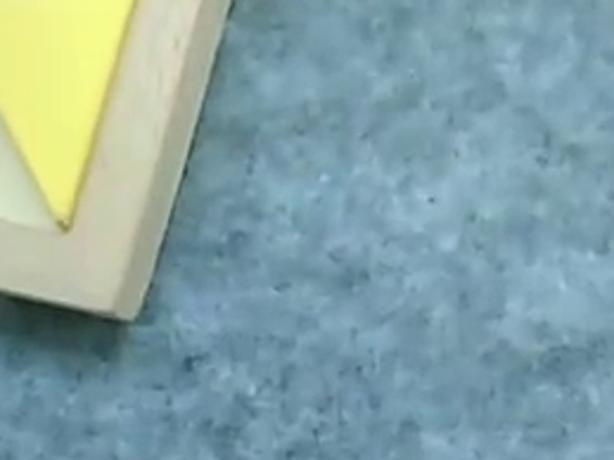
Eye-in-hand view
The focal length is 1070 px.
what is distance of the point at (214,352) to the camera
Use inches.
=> It's roughly 5.9 inches from the lens.
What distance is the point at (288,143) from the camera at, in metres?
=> It's roughly 0.153 metres from the lens.
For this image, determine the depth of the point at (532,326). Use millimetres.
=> Around 138 millimetres.
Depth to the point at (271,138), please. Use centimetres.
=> 15.4 centimetres or so.
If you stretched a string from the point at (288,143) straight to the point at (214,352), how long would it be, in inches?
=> Around 1.2 inches, point to point.
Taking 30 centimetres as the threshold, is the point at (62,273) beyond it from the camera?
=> No
